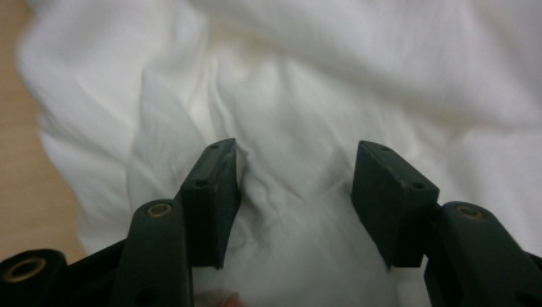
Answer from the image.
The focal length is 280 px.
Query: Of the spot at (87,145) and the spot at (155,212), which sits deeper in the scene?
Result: The spot at (87,145)
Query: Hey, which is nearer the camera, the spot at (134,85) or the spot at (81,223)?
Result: The spot at (81,223)
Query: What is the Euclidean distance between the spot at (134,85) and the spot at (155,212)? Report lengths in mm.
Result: 84 millimetres
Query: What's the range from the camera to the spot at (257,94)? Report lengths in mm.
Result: 131 millimetres
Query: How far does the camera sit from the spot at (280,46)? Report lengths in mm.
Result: 139 millimetres
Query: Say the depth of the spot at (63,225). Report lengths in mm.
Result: 122 millimetres
